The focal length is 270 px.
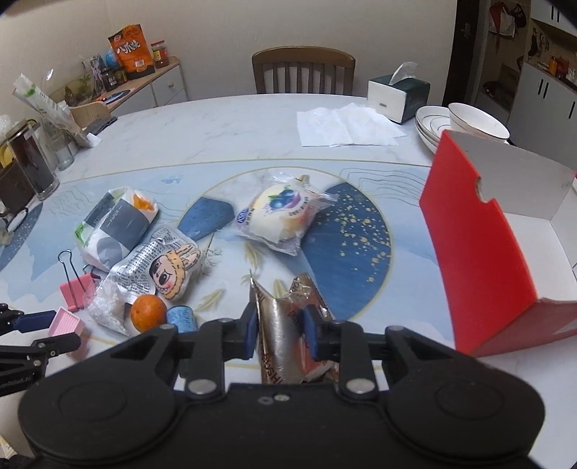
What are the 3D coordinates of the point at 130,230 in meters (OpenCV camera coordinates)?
(-0.178, -0.019, 0.279)

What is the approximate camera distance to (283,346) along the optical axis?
4.64 inches

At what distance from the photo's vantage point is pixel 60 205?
1.234ft

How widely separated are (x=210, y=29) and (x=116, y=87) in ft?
1.602

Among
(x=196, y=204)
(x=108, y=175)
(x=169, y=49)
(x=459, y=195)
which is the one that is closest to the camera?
(x=459, y=195)

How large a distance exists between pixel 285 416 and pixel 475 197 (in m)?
0.228

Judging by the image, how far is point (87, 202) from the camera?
14.45 inches

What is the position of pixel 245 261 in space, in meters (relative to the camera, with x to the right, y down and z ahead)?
(-0.038, 0.015, 0.275)

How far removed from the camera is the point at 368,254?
272 mm

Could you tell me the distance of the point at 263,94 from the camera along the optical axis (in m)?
0.582

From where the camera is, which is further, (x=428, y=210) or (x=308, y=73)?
(x=308, y=73)

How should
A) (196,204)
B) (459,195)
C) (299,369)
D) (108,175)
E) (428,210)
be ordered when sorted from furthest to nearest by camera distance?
(108,175), (196,204), (428,210), (459,195), (299,369)

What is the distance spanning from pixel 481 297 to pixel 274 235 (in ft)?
0.640

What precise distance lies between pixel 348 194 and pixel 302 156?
10.7 centimetres

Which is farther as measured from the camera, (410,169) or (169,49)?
(169,49)

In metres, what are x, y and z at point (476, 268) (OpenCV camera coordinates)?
(0.163, 0.019, 0.182)

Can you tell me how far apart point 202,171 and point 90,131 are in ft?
1.664

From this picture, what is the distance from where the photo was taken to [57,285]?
0.862 ft

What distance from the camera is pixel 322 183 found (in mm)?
349

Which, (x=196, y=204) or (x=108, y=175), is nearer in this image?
(x=196, y=204)

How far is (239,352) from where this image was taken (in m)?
0.091

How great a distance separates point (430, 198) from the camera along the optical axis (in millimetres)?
281

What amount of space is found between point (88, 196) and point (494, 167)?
62.3 centimetres
